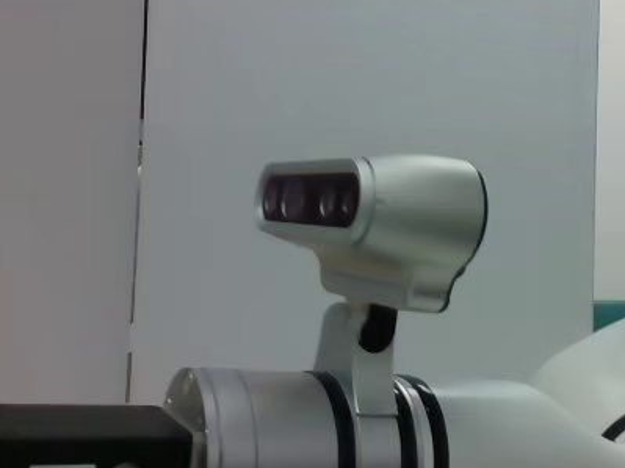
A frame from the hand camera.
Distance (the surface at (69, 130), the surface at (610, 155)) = 1901 mm
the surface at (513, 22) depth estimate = 781 mm
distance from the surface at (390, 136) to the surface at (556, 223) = 155 mm
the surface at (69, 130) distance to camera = 758 mm
